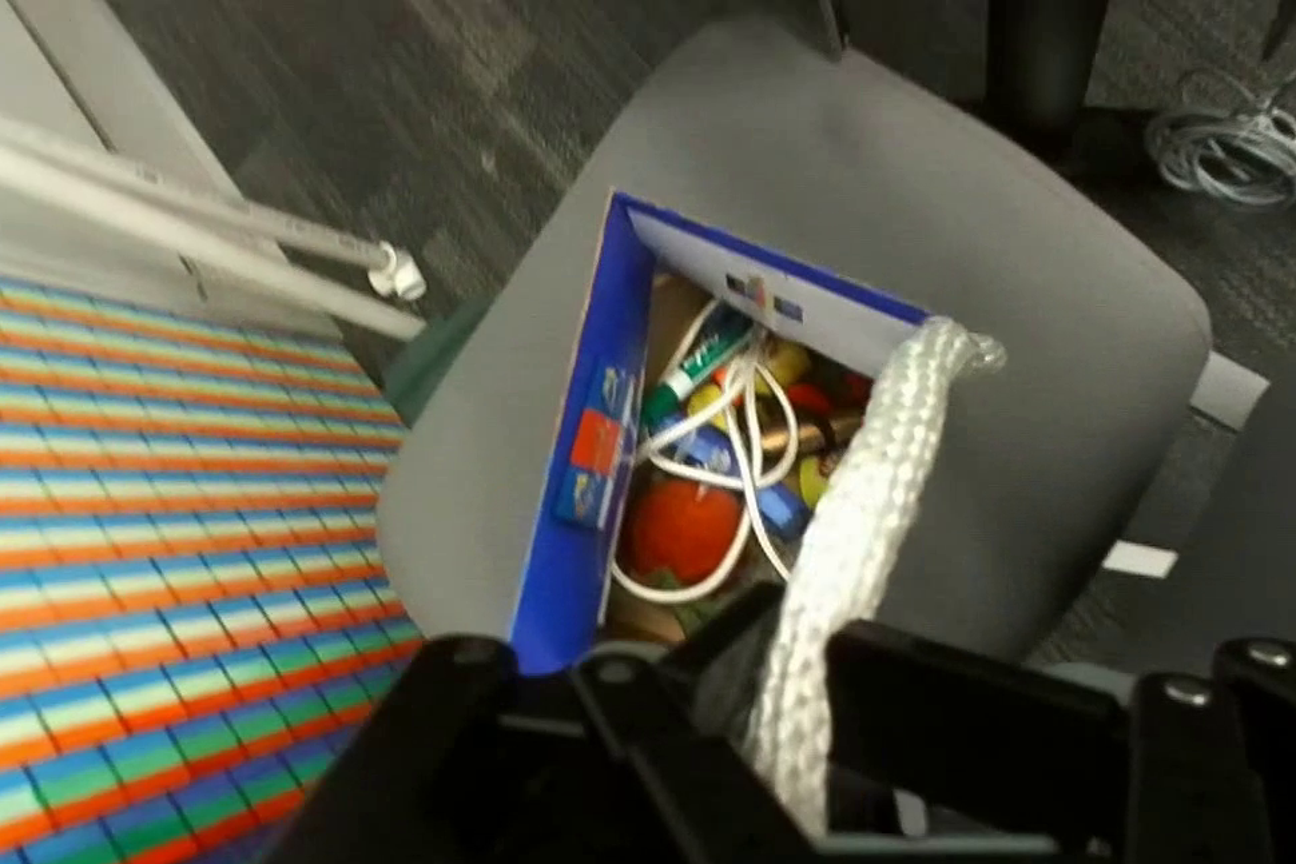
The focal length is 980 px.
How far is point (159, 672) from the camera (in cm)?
61.2
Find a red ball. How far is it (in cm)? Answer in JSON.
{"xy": [684, 518], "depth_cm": 61.7}
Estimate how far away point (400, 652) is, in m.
0.822
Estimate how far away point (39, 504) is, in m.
0.640
